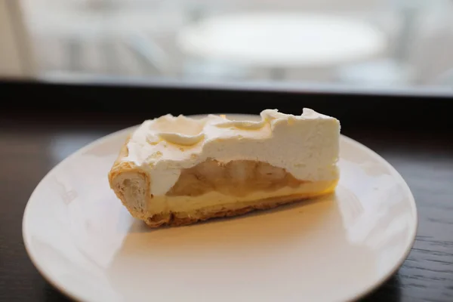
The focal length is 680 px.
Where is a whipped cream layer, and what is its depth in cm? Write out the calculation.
Position in the image: (236, 143)
Endpoints: (127, 148), (337, 142)
Span in the image = sqrt((337 - 127)^2 + (148 - 142)^2) = 210 px
Real span ≈ 10.6 cm
Distance from the camera = focal length * real span / span in the image = 680 * 10.6 / 210 = 34.3 cm
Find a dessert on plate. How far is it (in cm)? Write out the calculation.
Position in the image: (224, 165)
Endpoints: (109, 181), (337, 149)
Span in the image = sqrt((337 - 109)^2 + (181 - 149)^2) = 230 px
Real span ≈ 11.7 cm
Distance from the camera = focal length * real span / span in the image = 680 * 11.7 / 230 = 34.6 cm
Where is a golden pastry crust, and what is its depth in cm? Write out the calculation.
Position in the image: (142, 196)
Endpoints: (112, 189), (330, 192)
Span in the image = sqrt((330 - 112)^2 + (192 - 189)^2) = 218 px
Real span ≈ 10.7 cm
Distance from the camera = focal length * real span / span in the image = 680 * 10.7 / 218 = 33.4 cm
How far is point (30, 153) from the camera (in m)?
0.409
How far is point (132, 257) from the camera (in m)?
0.311
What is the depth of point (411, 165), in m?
0.389
